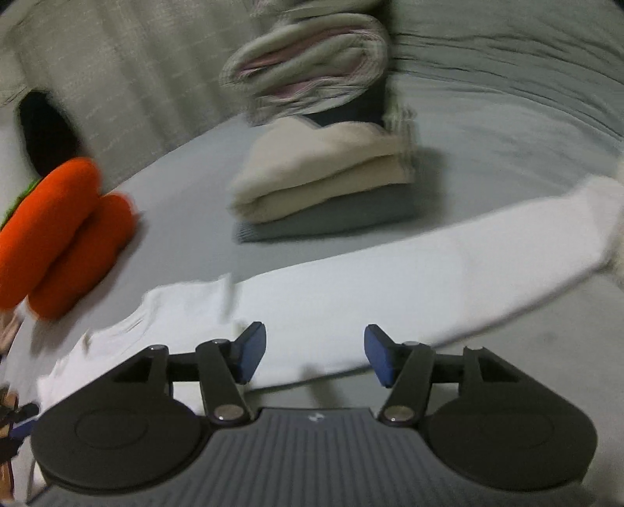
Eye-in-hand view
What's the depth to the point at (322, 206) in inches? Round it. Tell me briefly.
Approximately 10 inches.
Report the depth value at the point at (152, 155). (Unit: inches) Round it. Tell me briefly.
72 inches from the camera.
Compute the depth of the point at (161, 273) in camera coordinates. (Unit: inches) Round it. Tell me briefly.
Around 13 inches.
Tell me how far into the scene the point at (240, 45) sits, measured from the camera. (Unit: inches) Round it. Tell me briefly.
It's 62 inches away.
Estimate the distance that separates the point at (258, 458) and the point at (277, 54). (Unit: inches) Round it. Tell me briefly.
Approximately 33 inches.
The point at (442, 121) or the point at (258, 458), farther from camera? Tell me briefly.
It would be the point at (442, 121).
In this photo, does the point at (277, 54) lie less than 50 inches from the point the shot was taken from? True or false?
True
